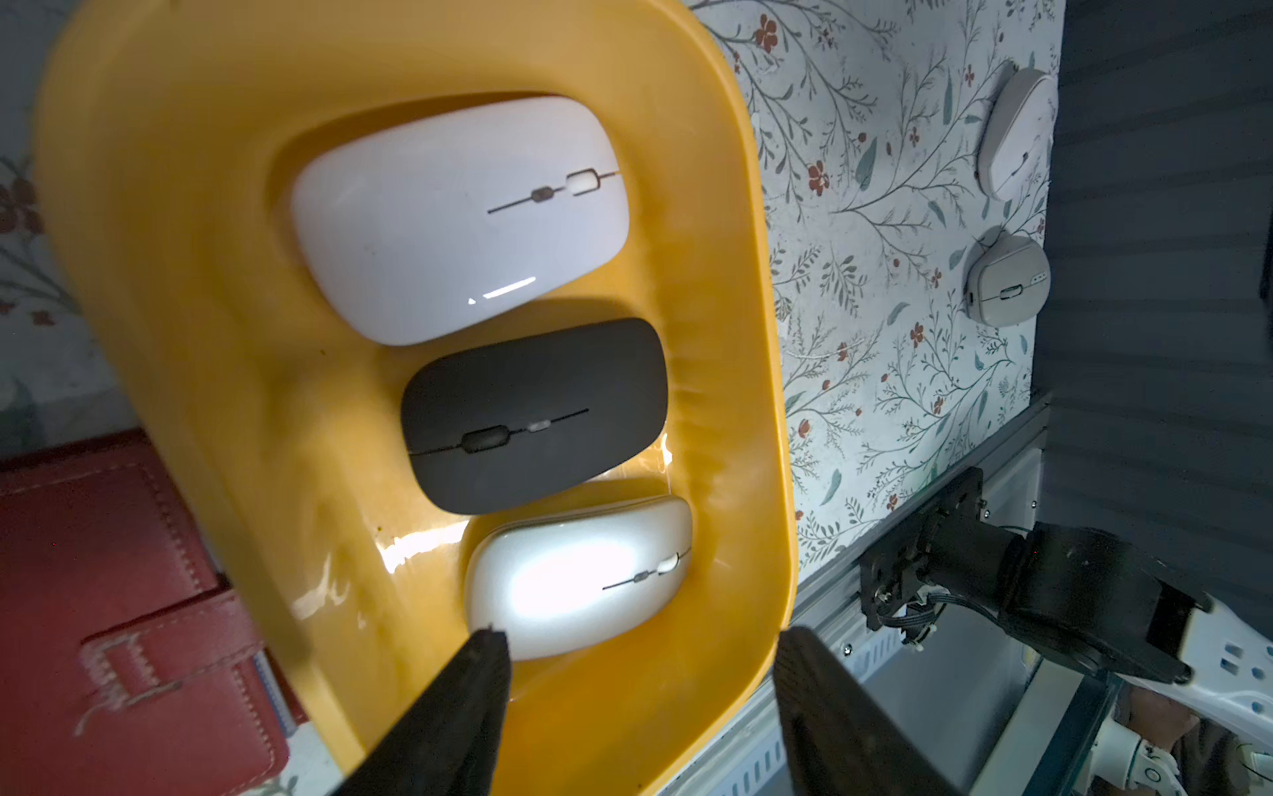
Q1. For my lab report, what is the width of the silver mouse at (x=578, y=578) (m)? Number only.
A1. 0.056

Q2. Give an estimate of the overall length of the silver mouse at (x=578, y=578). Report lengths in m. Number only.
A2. 0.104

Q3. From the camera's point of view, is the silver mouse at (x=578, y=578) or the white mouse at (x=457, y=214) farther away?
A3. silver mouse

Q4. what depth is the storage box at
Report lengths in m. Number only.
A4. 0.162

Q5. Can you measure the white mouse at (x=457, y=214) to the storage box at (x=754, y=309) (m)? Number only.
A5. 0.103

